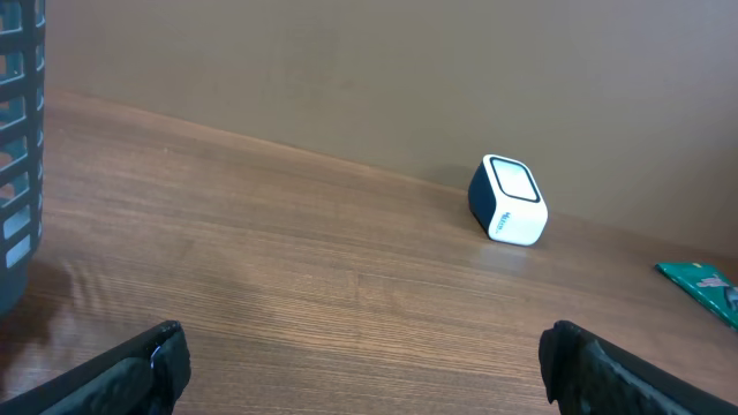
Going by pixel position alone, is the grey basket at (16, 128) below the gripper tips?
no

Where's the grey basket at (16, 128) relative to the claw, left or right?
left

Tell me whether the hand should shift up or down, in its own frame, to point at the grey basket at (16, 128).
up

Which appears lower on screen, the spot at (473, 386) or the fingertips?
the spot at (473, 386)

